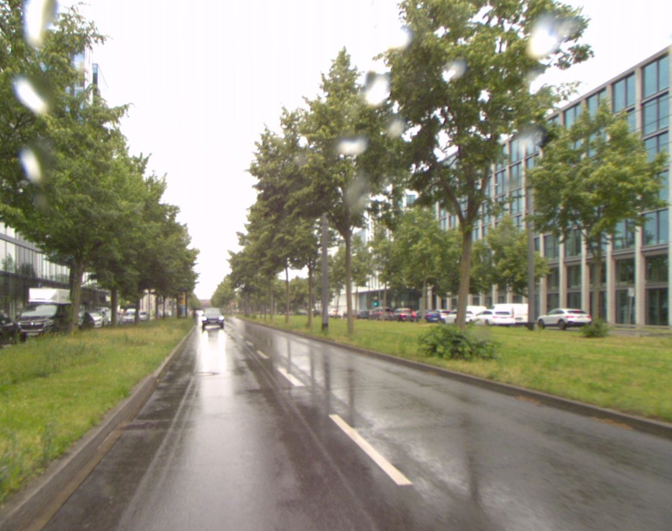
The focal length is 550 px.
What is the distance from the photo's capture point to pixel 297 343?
27821mm

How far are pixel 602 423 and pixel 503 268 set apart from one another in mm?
49716

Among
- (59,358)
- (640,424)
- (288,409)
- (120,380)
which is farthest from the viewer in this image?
(59,358)

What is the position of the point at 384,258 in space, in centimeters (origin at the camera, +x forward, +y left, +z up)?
(5395, -391, 51)

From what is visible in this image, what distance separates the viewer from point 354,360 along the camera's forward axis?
60.1 ft

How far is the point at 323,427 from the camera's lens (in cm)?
820

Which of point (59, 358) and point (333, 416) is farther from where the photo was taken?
point (59, 358)

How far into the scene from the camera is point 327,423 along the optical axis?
338 inches

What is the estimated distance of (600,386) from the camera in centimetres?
1266

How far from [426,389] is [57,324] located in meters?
18.8

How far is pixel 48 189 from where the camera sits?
11438 millimetres

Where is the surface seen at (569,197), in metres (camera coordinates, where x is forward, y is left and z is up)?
(26.36, -9.72, 2.82)

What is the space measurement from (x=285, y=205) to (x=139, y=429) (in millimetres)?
16518

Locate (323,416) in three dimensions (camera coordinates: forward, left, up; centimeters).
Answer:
(921, 31, -259)

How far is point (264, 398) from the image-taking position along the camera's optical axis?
10937mm

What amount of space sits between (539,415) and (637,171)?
1861 cm

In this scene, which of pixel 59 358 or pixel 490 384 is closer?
pixel 490 384

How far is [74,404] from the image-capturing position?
25.3 feet

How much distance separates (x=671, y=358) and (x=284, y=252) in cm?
1999

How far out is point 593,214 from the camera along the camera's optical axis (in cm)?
2907

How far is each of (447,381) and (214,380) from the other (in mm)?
5191

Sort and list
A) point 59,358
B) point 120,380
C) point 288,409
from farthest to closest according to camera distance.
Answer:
point 59,358
point 120,380
point 288,409
